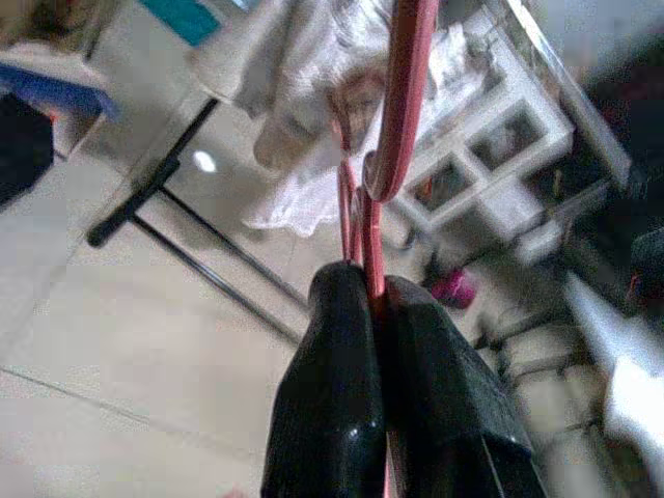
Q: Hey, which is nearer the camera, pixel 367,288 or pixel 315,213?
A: Pixel 367,288.
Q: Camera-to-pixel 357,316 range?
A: 73 mm.
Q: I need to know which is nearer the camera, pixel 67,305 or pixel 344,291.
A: Pixel 344,291.
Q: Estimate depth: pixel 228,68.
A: 722 mm.
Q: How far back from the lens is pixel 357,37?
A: 715 mm.
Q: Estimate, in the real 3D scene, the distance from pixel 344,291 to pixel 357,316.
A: 8 mm.
